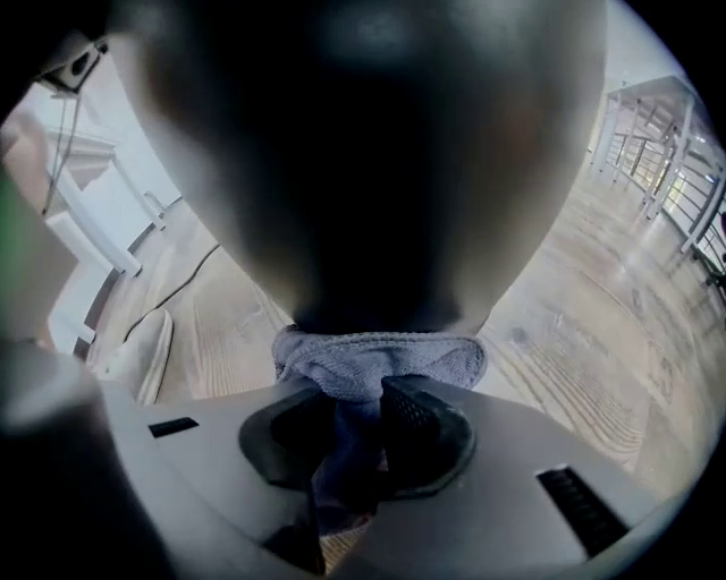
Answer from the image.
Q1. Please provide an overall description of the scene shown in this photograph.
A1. The photograph is a wide-angle view from a gripper whose dark fingertips hold a piece of bunched fabric. A large, blurred dark shape fills the upper centre of the view. Behind it are a pale wood-look floor, white furniture legs on the left and a railing-like structure on the right.

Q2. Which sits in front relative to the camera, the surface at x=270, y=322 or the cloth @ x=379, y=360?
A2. The cloth @ x=379, y=360 is closest.

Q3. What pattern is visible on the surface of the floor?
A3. The floor displays a wood-grain pattern of curving lines.

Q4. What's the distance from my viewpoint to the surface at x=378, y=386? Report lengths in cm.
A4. About 8.5 centimetres.

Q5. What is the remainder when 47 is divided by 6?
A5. The remainder is 5.

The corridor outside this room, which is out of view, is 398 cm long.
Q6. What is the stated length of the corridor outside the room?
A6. The corridor is stated to be 398 cm long.

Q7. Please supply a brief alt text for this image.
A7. Gripper holding fabric above a wood-look floor

